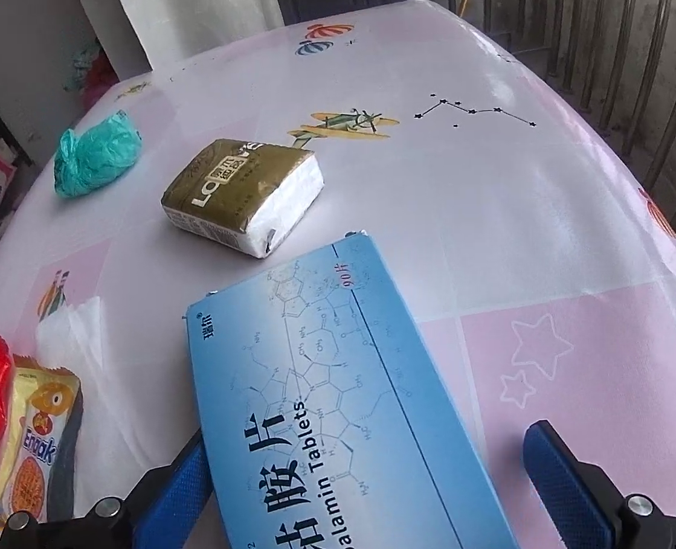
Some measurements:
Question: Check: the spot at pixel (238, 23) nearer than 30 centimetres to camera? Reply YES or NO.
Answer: NO.

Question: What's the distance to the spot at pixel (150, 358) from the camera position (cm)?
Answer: About 15.5 centimetres.

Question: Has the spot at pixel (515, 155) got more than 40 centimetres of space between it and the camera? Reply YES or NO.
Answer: NO.

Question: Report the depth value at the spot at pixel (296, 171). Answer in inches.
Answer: The depth is 6.6 inches.

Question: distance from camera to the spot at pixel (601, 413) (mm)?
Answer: That's 98 millimetres.

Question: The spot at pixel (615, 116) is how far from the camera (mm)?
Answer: Estimated at 842 millimetres.

